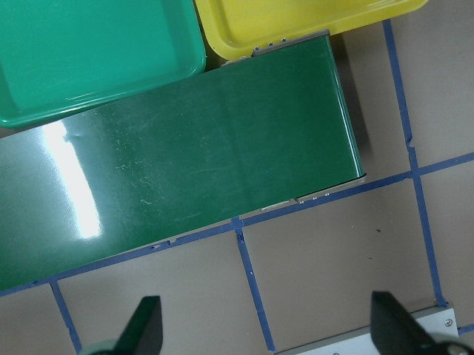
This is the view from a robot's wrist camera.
(1) what sideways move puts the gripper in line with the green tray at x=72, y=55?
Solution: The horizontal offset in the image from the tool tip to the green tray at x=72, y=55 is 20.3 centimetres to the left.
(2) How far should the end effector advance along its axis to be level with the green tray at x=72, y=55?
Solution: Depth-wise, along the approach, the green tray at x=72, y=55 lies in front of the fingers by 25.5 centimetres.
(3) Looking at the wrist camera feed, what's the up/down separation between the green tray at x=72, y=55 and the gripper's pointing line?
Solution: The vertical component of the green tray at x=72, y=55's offset from the gripper axis, in the wrist image, is 17.1 centimetres up.
